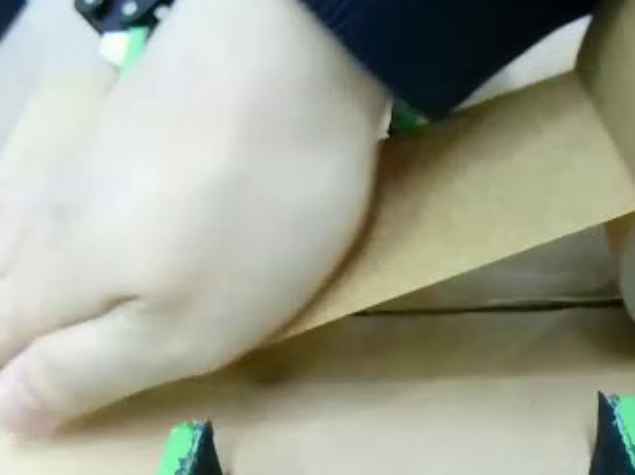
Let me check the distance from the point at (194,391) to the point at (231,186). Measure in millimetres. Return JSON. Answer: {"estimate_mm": 65}
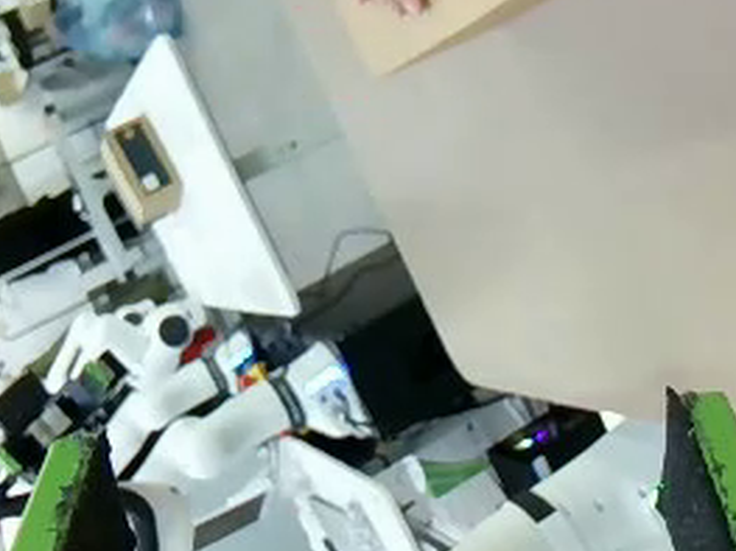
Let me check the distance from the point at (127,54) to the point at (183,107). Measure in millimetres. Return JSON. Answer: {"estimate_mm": 2418}
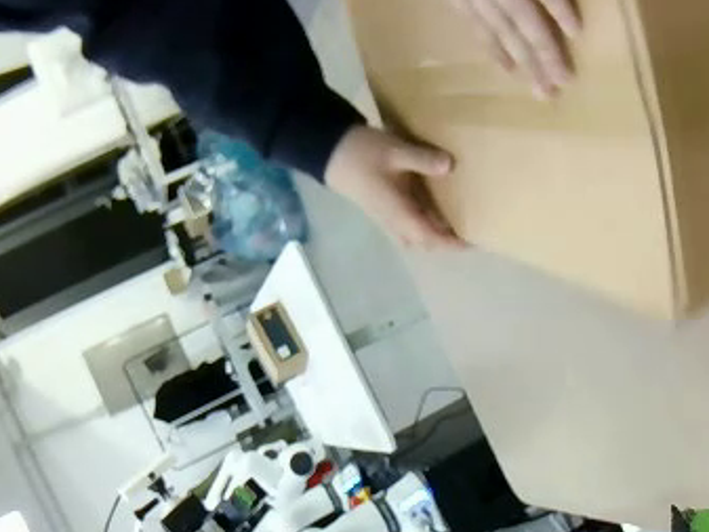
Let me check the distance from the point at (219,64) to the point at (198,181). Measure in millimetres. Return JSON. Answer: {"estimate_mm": 4049}
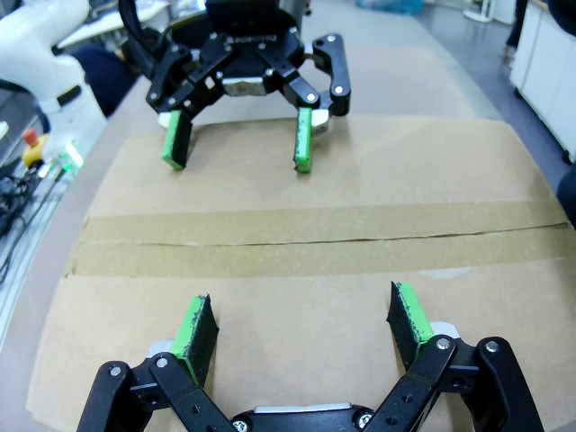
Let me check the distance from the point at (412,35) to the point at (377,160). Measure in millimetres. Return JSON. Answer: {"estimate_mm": 2993}
